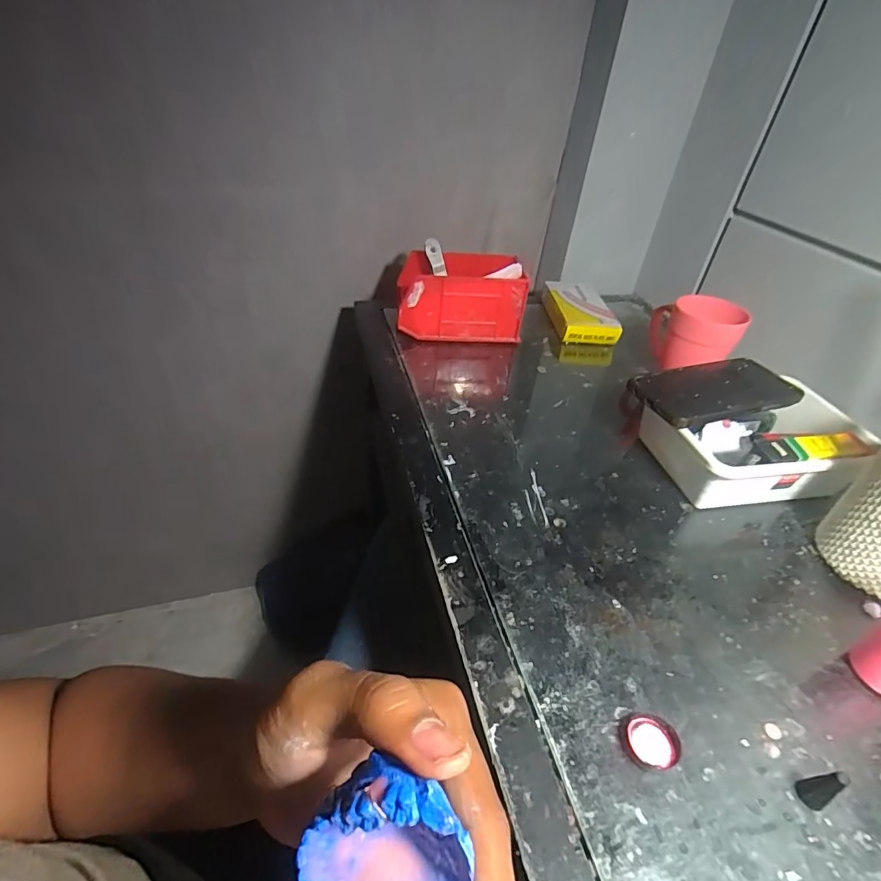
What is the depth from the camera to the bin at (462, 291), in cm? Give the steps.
Edge pixels: (397, 296), (527, 296)
True span across the line of sight ≈ 17.8 cm
Apparent span = 527 − 397 = 130 px
Focal length ≈ 480 px
Distance = focal length × true span / apparent span = 480 × 17.8 / 130 = 65.7 cm
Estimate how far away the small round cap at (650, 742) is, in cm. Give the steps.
Edge pixels: (621, 742), (680, 742)
True span across the line of sight ≈ 3.6 cm
Apparent span = 680 − 621 = 59 px
Distance = focal length × true span / apparent span = 480 × 3.6 / 59 = 29.3 cm
